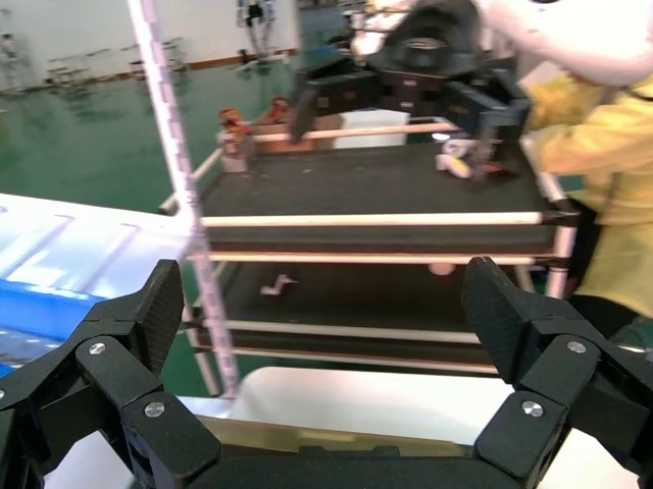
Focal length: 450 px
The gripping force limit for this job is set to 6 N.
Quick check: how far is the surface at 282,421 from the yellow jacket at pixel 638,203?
102.3 cm.
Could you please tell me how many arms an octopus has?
An octopus has eight arms.
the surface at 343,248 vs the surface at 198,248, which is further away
The surface at 343,248.
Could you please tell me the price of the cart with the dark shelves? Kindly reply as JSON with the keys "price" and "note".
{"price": null, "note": "The price of the cart cannot be told from the photo."}
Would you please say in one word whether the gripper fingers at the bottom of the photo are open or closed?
Open
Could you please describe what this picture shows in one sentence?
A wrist-mounted view past two black gripper fingers shows a cart with dark shelves and pale rails on a green floor, with another robot gripper above it and someone or something in yellow at the right.
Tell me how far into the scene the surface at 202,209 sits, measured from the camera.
129.6 cm.
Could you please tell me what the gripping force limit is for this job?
It is 6 N.
